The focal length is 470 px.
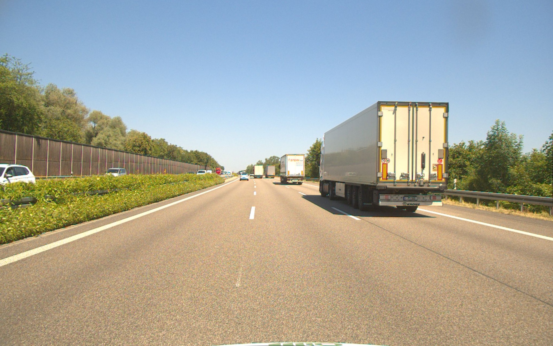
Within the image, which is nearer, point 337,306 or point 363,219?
point 337,306

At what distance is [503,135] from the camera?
26116 mm

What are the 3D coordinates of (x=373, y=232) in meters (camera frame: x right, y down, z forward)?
(2.50, 1.60, 12.54)

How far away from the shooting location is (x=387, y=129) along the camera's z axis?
618 inches

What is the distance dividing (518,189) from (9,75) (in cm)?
5072

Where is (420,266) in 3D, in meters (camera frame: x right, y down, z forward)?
(2.37, 1.56, 7.91)

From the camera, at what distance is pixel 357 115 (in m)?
20.5

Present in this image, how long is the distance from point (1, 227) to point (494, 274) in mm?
9819

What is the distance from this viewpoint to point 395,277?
275 inches

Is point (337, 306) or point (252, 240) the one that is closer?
point (337, 306)

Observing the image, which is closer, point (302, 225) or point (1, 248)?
point (1, 248)

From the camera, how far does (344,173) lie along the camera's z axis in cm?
2315

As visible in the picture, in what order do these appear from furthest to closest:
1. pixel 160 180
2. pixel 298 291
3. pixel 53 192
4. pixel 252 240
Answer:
pixel 160 180 > pixel 53 192 > pixel 252 240 > pixel 298 291

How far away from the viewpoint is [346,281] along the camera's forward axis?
6765 millimetres

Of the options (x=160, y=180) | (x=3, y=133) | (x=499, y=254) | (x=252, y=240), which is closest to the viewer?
(x=499, y=254)

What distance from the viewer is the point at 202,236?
11418 millimetres

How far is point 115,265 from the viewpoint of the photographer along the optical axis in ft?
25.3

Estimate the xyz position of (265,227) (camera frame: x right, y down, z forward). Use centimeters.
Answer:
(-46, 157, 1352)

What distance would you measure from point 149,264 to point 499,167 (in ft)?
79.0

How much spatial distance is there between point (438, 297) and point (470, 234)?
6777 mm

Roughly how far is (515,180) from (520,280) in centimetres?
2067

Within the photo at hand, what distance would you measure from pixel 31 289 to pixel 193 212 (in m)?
12.2

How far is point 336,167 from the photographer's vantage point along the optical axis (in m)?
25.6
